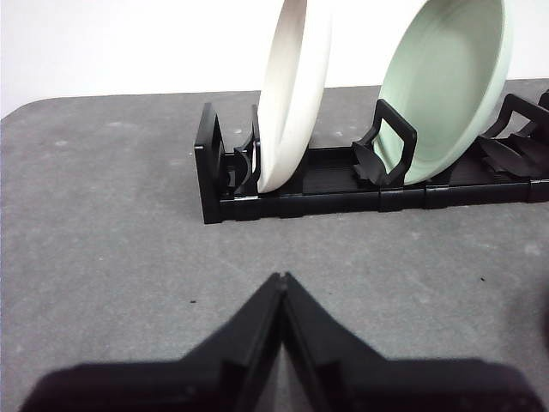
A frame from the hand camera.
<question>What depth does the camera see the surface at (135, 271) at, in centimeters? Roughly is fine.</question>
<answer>31 cm</answer>
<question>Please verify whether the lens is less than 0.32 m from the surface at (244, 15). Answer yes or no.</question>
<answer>No</answer>
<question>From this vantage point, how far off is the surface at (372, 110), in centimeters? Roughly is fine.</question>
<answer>62 cm</answer>
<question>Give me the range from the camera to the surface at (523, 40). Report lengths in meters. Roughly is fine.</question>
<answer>0.71 m</answer>
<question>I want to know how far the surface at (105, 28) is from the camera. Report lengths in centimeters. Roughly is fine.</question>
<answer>65 cm</answer>
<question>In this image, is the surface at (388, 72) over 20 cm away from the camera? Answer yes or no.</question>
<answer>Yes</answer>
